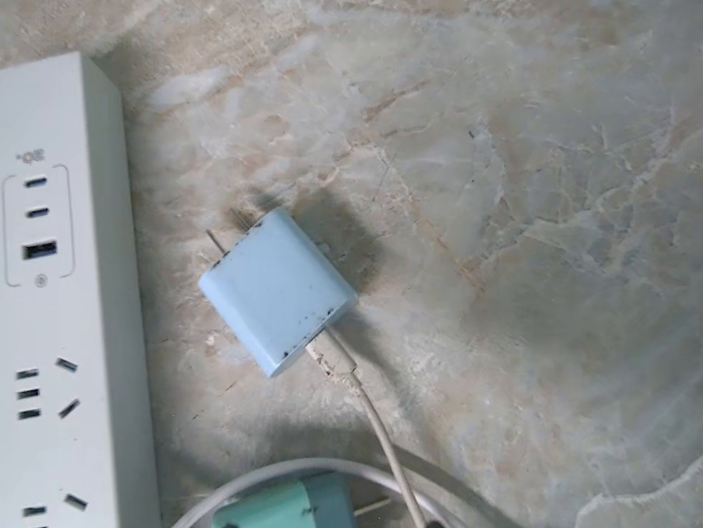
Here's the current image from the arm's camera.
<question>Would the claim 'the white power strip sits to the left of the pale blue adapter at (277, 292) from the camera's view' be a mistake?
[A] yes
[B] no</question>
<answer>[B] no</answer>
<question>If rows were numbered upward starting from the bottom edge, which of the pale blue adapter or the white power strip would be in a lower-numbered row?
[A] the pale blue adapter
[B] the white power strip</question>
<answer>[B] the white power strip</answer>
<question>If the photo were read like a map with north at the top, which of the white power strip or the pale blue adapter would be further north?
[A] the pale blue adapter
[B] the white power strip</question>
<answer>[A] the pale blue adapter</answer>
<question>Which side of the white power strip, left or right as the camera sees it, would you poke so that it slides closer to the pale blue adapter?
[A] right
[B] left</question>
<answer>[B] left</answer>
